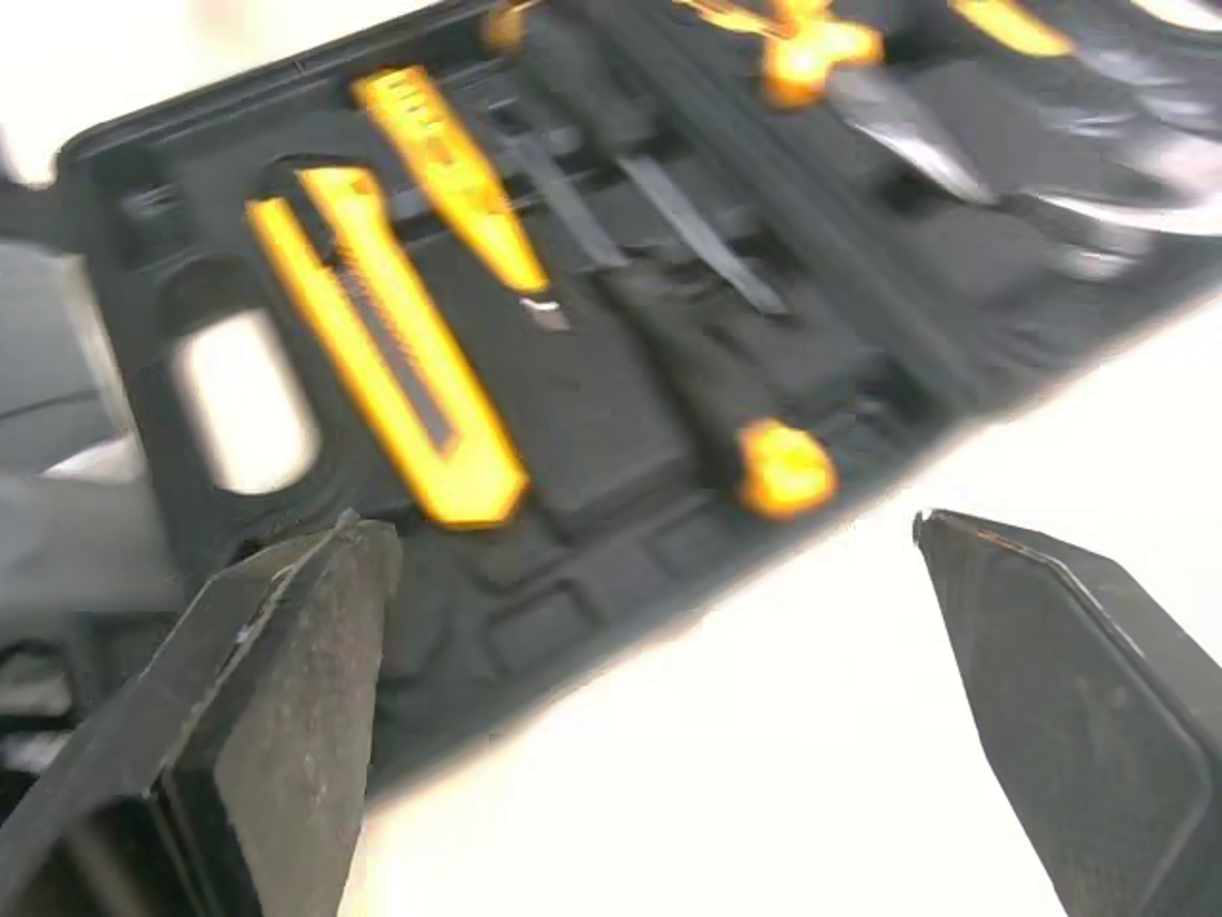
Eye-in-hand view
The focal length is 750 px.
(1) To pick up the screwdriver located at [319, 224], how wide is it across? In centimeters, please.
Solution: Approximately 3.0 cm.
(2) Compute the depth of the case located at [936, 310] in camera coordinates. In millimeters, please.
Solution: Roughly 197 mm from the viewpoint.
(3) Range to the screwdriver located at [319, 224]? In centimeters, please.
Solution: 22.1 cm or so.
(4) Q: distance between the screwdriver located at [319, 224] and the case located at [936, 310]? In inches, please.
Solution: Close to 7.0 in.
